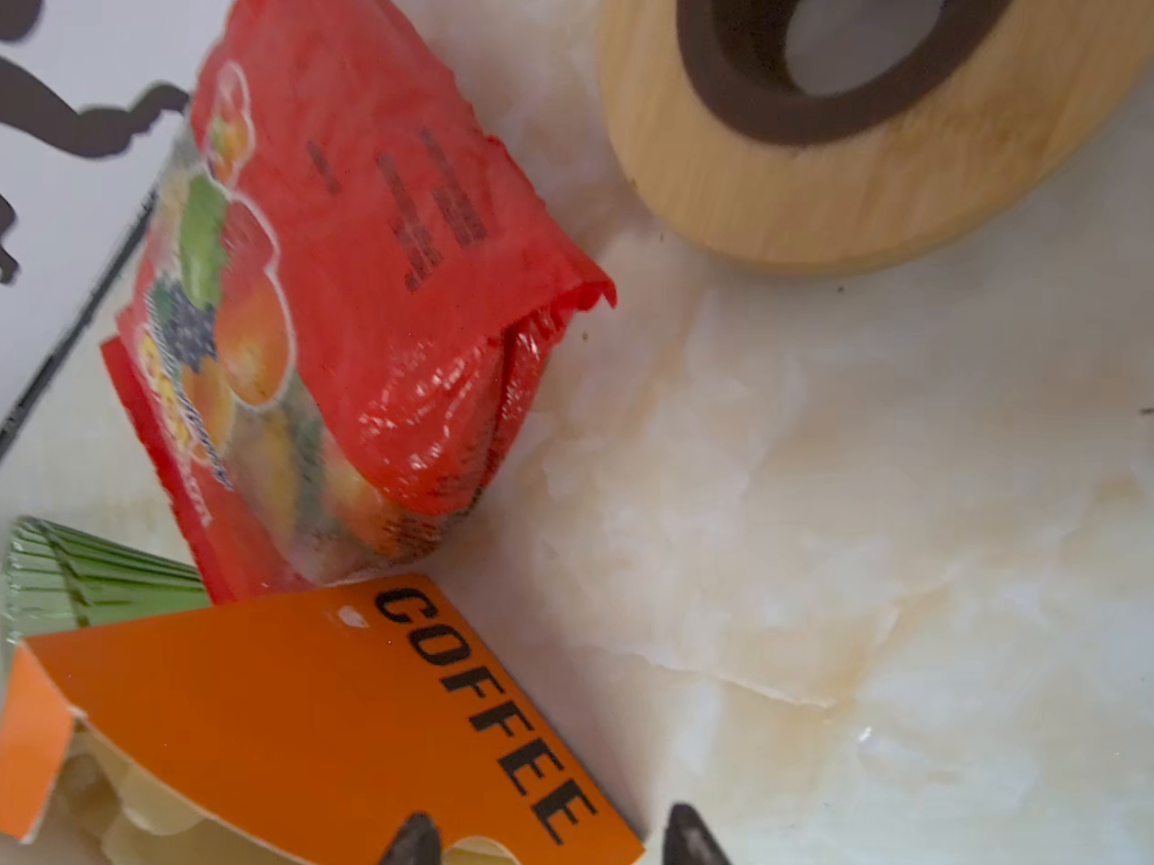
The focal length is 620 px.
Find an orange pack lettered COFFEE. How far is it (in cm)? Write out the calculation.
Position in the image: (324, 714)
Edge pixels: (9, 685), (567, 748)
Apparent span = √((567 - 9)² + (748 - 685)²) = 562 px
Physical span ≈ 13.5 cm
Depth = focal length × physical span / apparent span = 620 × 13.5 / 562 = 14.9 cm
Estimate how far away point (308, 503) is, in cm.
17.6
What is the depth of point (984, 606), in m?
0.12
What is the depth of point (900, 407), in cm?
13.1
